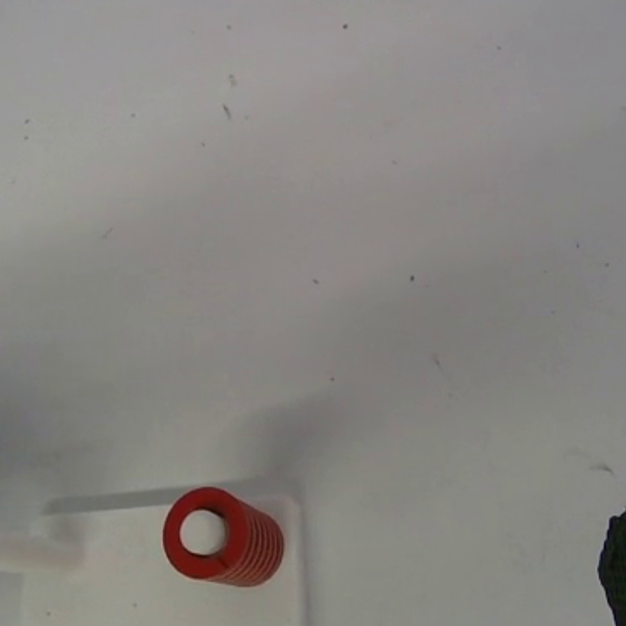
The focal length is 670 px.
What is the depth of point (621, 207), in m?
0.309
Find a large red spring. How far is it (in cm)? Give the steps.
Pixel: (245, 557)
Endpoints: (216, 580), (230, 495)
Size in the image = √((230 − 216)² + (580 − 495)²) = 86 px
Real size ≈ 2.8 cm
Depth = focal length × real size / size in the image = 670 × 2.8 / 86 = 21.8 cm
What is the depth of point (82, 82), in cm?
43.5
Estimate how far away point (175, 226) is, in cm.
36.6
